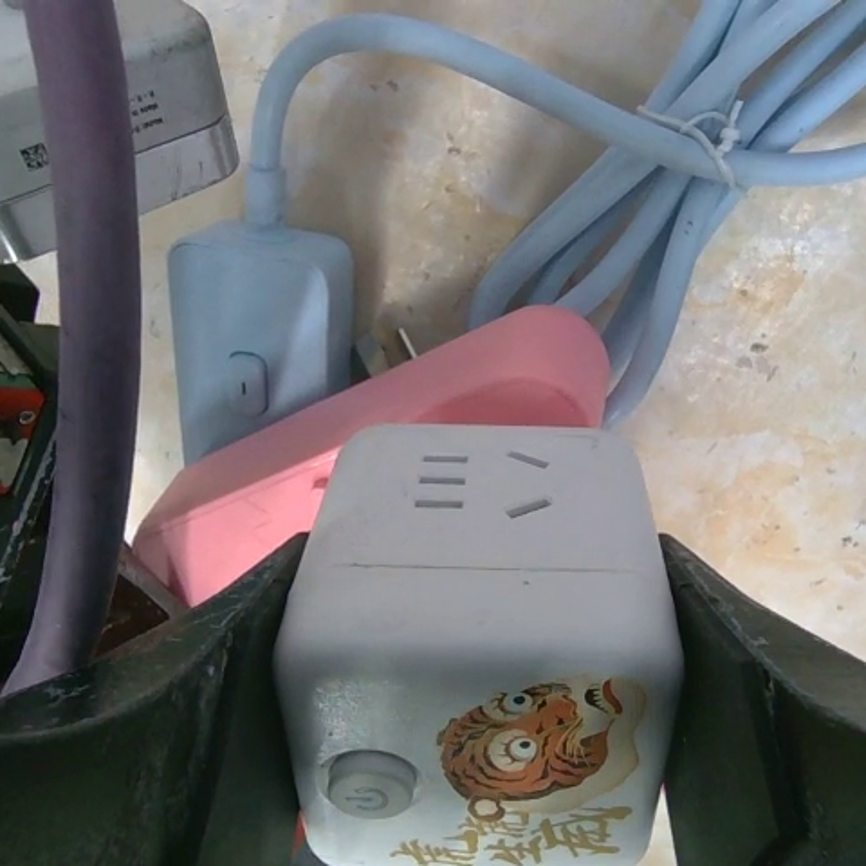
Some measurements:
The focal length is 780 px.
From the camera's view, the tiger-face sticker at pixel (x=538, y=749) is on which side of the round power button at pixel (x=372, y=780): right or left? right
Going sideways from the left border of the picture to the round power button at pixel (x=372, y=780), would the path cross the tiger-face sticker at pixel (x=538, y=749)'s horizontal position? no
